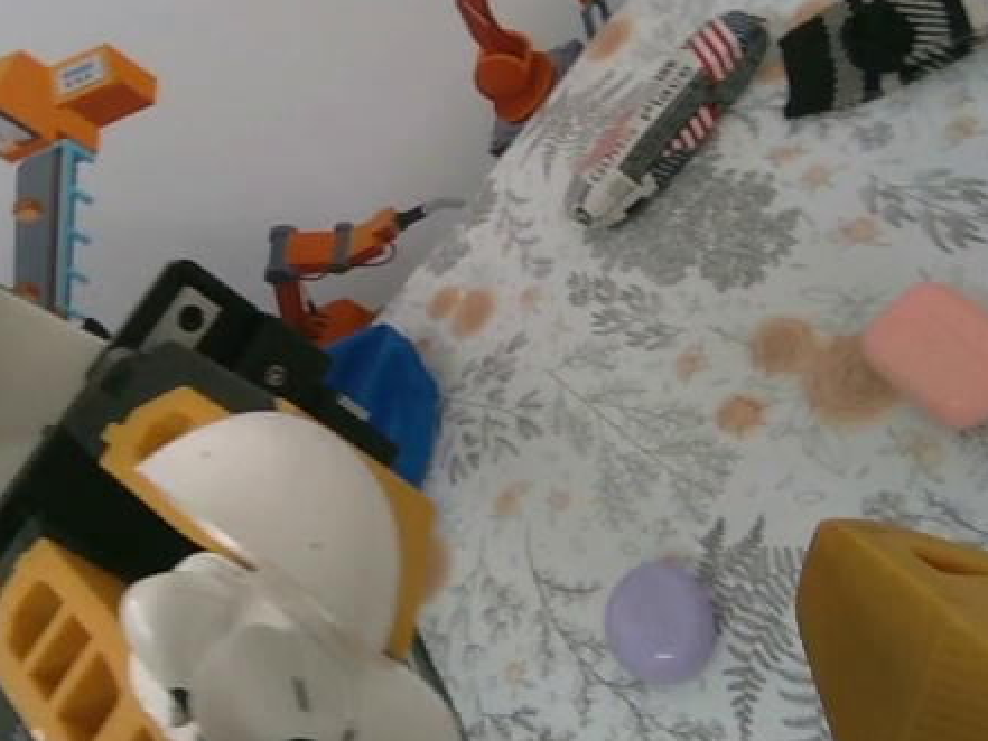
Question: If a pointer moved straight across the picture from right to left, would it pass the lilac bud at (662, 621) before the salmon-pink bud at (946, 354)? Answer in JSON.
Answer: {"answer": "no"}

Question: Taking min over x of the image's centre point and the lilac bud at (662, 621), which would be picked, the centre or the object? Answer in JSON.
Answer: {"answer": "the centre"}

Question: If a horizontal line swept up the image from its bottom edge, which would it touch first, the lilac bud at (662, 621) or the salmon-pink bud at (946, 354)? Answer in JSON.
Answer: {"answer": "the lilac bud"}

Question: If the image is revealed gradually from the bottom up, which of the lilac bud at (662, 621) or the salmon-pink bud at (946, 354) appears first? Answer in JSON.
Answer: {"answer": "the lilac bud"}

